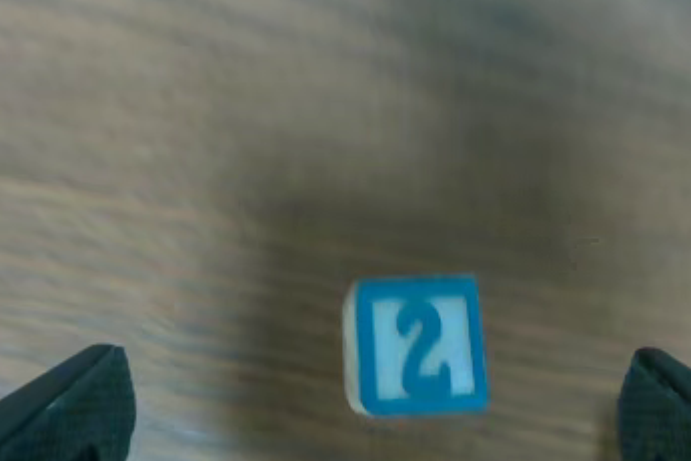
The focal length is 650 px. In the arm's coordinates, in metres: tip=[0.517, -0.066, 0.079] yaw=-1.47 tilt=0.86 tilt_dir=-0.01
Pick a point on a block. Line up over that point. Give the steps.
Block: at (413, 317)
Going straight down, the gripper lands at: (323, 398)
Offset right in the picture ≈ 0.018 m
Offset up in the picture ≈ 0.017 m
Picture right, in the arm's axes = (cos(yaw), sin(yaw)) = (cos(-1.47), sin(-1.47)) = (0.101, -0.995)
Picture up, in the arm's axes = (-sin(yaw), cos(yaw)) = (0.995, 0.101)
Move = offset right * picture right + offset up * picture up = 0.018 * (0.101, -0.995) + 0.017 * (0.995, 0.101) = (0.019, -0.016) m
New position = tip + move = (0.517, -0.066) + (0.019, -0.016) = (0.536, -0.082) m
Length of the move = sqrt(0.019^2 + (-0.016)^2) = 0.025 m
Lined up already (within 0.02 m)? 0.025 >= 0.02, so no
